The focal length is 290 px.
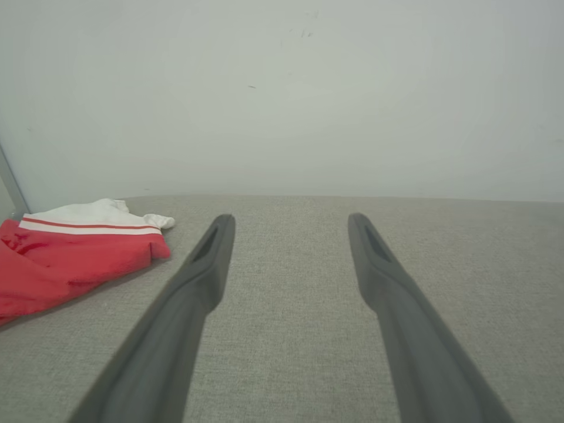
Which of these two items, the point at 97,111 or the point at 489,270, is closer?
the point at 489,270

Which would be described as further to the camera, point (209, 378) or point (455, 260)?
point (455, 260)

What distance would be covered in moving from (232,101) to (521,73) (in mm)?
570

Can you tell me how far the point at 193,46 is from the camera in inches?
21.37

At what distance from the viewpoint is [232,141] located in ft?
2.047

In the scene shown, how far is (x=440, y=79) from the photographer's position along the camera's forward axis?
52.0 cm

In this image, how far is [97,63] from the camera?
0.575m

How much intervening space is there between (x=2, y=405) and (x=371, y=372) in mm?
270

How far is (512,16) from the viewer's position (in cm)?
45.6

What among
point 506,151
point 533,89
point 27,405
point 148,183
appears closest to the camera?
point 27,405

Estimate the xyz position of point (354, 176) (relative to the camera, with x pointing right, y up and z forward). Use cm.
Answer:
(16.2, 7.9, 63.1)

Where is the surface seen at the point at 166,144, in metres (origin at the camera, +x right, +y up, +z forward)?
(-0.255, 0.149, 0.642)

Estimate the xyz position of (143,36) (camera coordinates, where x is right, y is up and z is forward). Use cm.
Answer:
(-26.6, 33.5, 54.3)

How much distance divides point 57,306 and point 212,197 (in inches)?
10.48

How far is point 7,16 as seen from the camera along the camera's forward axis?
54.6 centimetres

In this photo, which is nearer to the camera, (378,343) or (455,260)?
(378,343)

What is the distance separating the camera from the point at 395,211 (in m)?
0.420

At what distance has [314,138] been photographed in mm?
601

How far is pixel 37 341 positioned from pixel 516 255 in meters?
0.491

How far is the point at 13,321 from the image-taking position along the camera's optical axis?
27.2cm

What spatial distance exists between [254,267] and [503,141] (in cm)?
59.3

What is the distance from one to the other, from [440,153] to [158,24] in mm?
618

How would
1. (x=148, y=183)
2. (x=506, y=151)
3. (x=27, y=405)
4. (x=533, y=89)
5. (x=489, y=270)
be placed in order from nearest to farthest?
(x=27, y=405) → (x=489, y=270) → (x=533, y=89) → (x=506, y=151) → (x=148, y=183)
